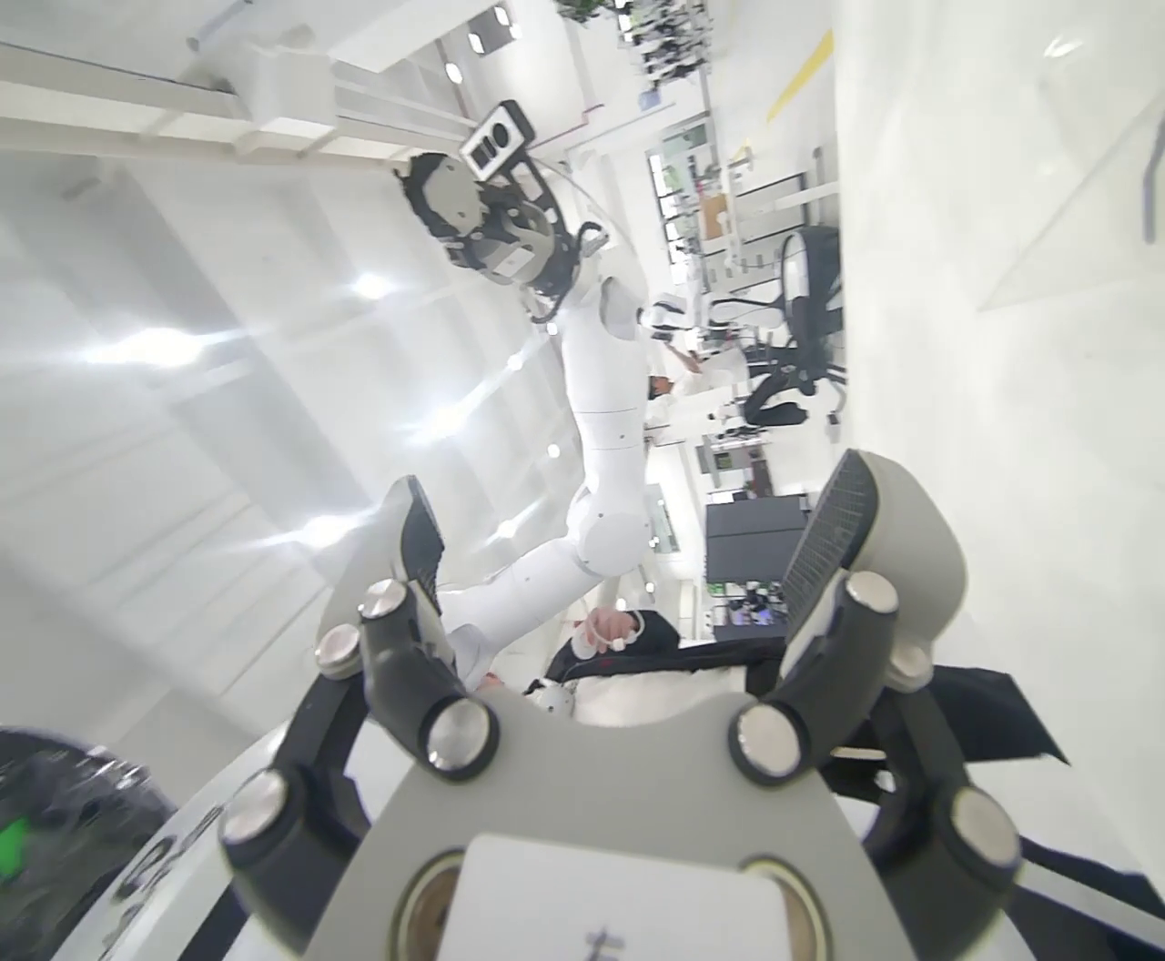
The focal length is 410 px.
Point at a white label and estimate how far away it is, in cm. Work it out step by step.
Position in the image: (528, 899)
Edge pixels: (455, 897), (782, 897)
Apparent span = 782 - 455 = 327 px
Actual span ≈ 3.7 cm
Distance from the camera = focal length × actual span / apparent span = 410 × 3.7 / 327 = 4.6 cm
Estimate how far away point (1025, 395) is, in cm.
17.7
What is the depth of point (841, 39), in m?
0.310
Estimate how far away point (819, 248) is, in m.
2.414
